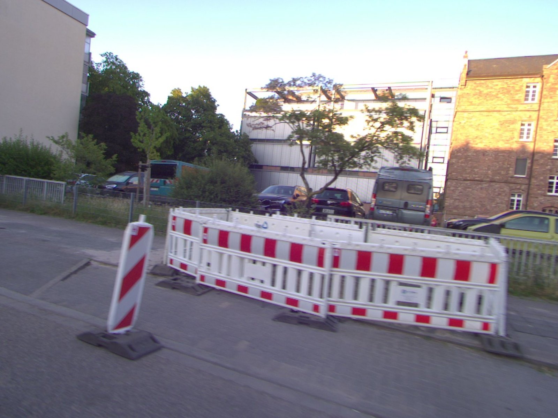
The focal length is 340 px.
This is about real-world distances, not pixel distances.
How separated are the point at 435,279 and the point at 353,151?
6020 millimetres

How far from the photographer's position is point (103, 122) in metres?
31.1

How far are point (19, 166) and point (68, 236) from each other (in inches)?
361

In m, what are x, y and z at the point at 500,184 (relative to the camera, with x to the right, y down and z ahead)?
(24.74, -2.63, 39.29)

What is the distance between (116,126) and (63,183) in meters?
20.2

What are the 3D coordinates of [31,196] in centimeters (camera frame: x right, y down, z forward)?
(-986, -46, 1343)

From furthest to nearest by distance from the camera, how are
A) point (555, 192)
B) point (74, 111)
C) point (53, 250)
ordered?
point (555, 192)
point (74, 111)
point (53, 250)

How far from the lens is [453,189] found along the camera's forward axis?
4112 centimetres

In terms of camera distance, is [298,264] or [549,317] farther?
[549,317]

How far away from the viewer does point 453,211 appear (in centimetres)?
4105

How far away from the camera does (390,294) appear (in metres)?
6.63

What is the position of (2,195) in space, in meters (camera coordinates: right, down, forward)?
(-10.91, -0.52, 13.27)

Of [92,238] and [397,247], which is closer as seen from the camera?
[397,247]

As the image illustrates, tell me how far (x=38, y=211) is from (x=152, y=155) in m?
4.51

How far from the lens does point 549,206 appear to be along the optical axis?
36999 millimetres

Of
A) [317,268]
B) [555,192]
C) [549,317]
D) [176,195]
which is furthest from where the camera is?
[555,192]

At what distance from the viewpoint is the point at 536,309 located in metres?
6.37

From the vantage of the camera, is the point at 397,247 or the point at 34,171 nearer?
the point at 397,247

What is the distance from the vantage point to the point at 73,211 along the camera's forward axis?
1199cm

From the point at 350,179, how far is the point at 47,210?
38.0 meters

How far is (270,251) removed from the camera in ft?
15.5

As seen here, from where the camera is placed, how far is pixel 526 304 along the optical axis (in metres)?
6.65

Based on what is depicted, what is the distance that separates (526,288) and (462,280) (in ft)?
13.7
